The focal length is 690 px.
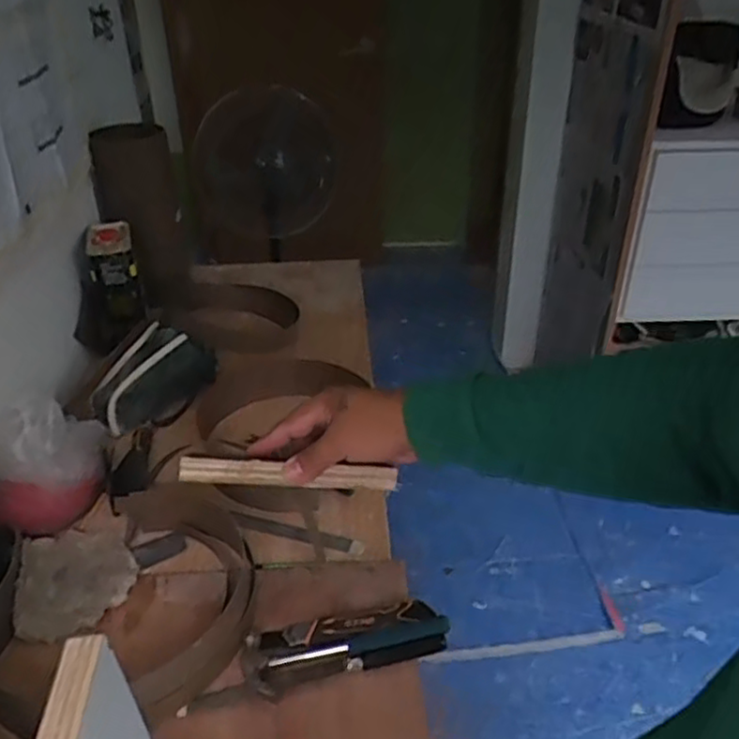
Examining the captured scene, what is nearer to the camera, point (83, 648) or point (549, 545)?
point (83, 648)

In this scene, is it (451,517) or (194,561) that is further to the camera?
(451,517)

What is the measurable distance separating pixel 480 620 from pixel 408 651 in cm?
84.3

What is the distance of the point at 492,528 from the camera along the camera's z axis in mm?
1799

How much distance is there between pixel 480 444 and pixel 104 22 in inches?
73.17

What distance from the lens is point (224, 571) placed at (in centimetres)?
99.8

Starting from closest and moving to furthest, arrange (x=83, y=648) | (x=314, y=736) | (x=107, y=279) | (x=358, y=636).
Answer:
(x=83, y=648), (x=314, y=736), (x=358, y=636), (x=107, y=279)

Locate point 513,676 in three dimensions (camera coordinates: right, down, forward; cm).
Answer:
(31.7, 67.5, 151.8)

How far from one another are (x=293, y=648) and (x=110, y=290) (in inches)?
35.10

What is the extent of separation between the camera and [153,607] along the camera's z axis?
37.27 inches

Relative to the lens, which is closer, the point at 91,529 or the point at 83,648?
the point at 83,648

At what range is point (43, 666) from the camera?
2.807 ft

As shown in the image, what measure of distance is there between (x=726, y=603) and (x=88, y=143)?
1.814 meters

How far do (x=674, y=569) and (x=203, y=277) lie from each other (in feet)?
4.634

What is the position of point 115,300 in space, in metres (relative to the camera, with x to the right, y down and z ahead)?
(-0.530, -0.144, 1.442)

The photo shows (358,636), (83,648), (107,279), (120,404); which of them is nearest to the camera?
(83,648)

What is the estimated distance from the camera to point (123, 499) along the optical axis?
3.532 ft

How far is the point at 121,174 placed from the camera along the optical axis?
1608 mm

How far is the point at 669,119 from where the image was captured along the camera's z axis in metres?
1.517

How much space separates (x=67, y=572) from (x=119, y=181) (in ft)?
3.191

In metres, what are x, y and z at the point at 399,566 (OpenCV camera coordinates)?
(0.044, 0.283, 0.989)

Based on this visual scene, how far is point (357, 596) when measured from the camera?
96.9 centimetres

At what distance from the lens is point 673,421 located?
42.6 centimetres
